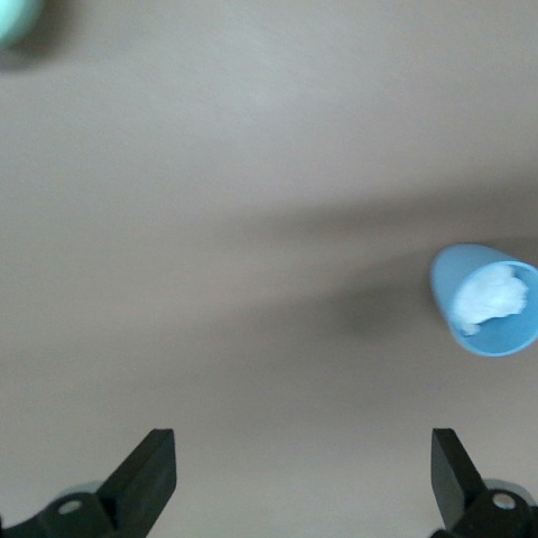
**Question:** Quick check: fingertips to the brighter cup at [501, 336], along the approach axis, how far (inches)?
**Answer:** I'd say 7.7 inches.

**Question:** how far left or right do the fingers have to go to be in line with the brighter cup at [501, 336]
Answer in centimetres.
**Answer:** 15.1 centimetres right.

